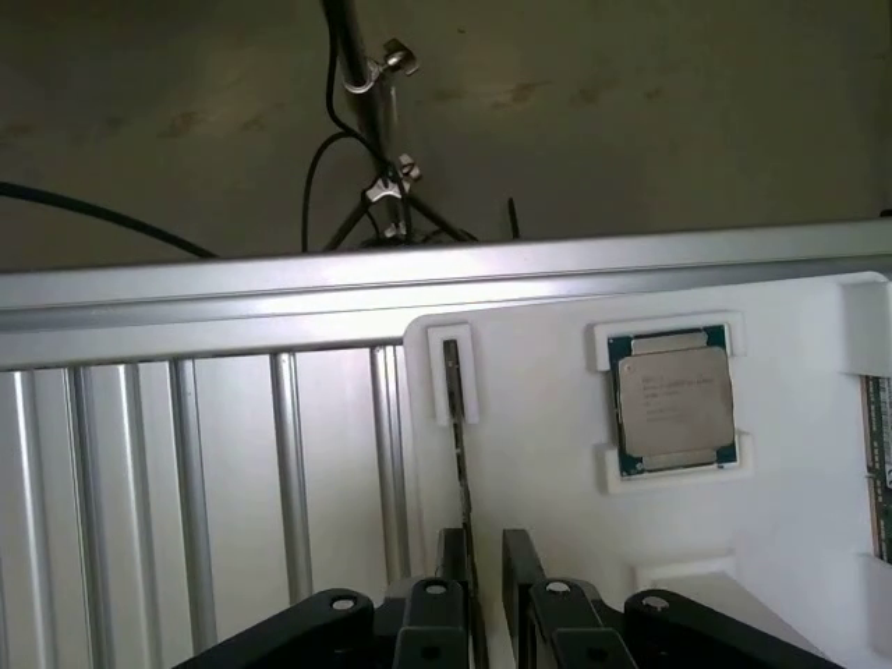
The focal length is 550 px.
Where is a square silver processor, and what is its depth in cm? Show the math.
Pixel: (676, 404)
Edge pixels: (670, 352), (683, 465)
Size in pixels = √((683 - 670)² + (465 - 352)²) = 114 px
Real size ≈ 4.3 cm
Depth = focal length · real size / size in pixels = 550 · 4.3 / 114 = 20.7 cm
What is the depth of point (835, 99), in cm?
111.0
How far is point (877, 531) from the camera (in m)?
0.215
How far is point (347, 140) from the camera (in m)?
1.059
